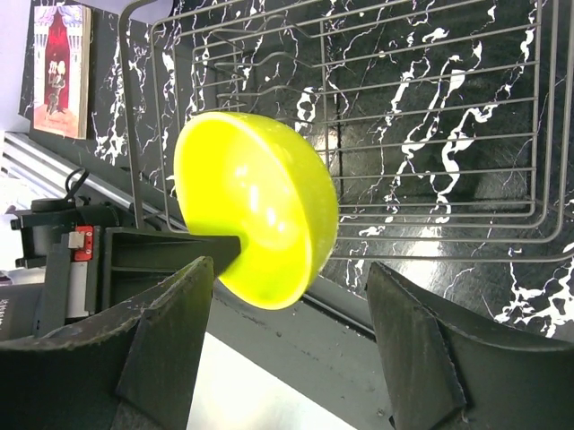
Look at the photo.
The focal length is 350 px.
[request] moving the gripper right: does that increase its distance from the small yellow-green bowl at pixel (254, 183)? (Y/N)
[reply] Y
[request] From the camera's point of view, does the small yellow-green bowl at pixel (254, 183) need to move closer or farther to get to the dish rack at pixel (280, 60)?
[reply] farther
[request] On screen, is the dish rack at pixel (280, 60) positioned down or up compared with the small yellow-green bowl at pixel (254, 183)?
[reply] up
